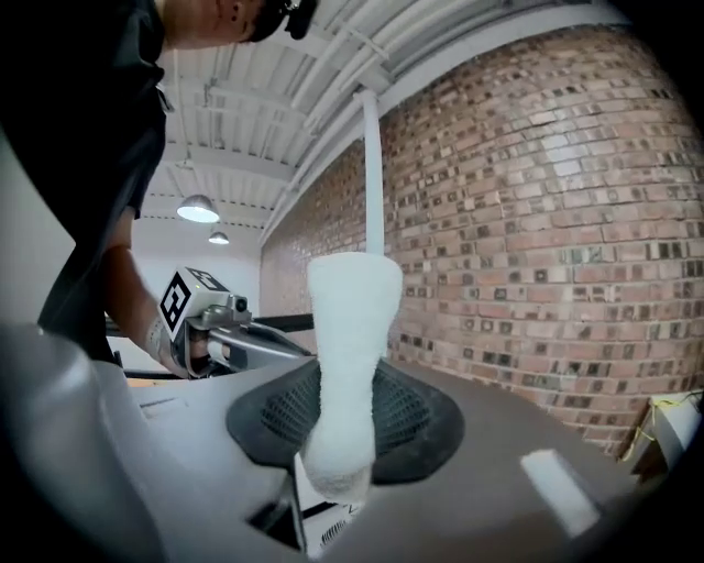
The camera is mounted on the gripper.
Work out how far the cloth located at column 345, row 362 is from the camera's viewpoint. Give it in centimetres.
8.8 centimetres
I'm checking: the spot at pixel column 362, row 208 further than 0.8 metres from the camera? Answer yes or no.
Yes
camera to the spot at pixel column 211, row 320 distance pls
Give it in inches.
5.8 inches
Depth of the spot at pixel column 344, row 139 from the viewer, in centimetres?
123.0 centimetres
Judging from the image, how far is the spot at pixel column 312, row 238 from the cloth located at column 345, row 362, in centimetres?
174.8 centimetres
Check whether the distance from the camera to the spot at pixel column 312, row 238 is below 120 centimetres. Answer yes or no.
No
